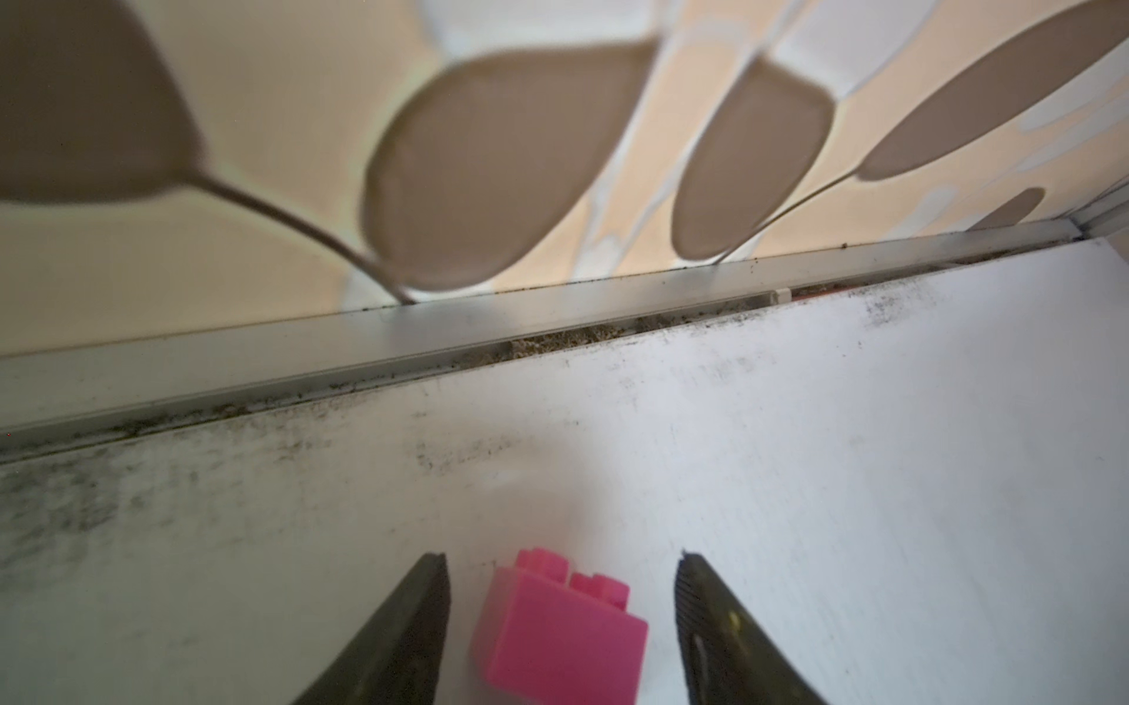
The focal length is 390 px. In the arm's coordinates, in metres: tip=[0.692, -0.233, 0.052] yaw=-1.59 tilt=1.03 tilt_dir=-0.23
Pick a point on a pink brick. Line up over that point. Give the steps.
Pink brick: pixel (568, 635)
Where the gripper would land: (562, 574)
Offset right in the image ≈ -0.001 m
Offset up in the image ≈ -0.011 m
Image right, in the arm's axes = (cos(yaw), sin(yaw)) = (cos(-1.59), sin(-1.59)) = (-0.019, -1.000)
Image up, in the arm's axes = (-sin(yaw), cos(yaw)) = (1.000, -0.019)
Move = offset right × image right + offset up × image up = -0.001 × (-0.019, -1.000) + (-0.011) × (1.000, -0.019) = (-0.011, 0.001) m
Target = tip + move = (0.692, -0.233) + (-0.011, 0.001) = (0.681, -0.232) m
Distance to move = √((-0.011)² + 0.001²) = 0.011 m
Lined up to begin with (within 0.02 m)? 0.011 < 0.02, so yes
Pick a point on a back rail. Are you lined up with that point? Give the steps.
Back rail: pixel (428, 348)
Where the gripper would land: (562, 574)
Offset right in the image ≈ -0.040 m
Offset up in the image ≈ 0.065 m
Image right, in the arm's axes = (cos(yaw), sin(yaw)) = (cos(-1.59), sin(-1.59)) = (-0.019, -1.000)
Image up, in the arm's axes = (-sin(yaw), cos(yaw)) = (1.000, -0.019)
Move = offset right × image right + offset up × image up = -0.040 × (-0.019, -1.000) + 0.065 × (1.000, -0.019) = (0.066, 0.039) m
Target = tip + move = (0.692, -0.233) + (0.066, 0.039) = (0.758, -0.194) m
Distance to move = √(0.066² + 0.039²) = 0.077 m
Lined up (within 0.02 m)? 0.077 ≥ 0.02, so no
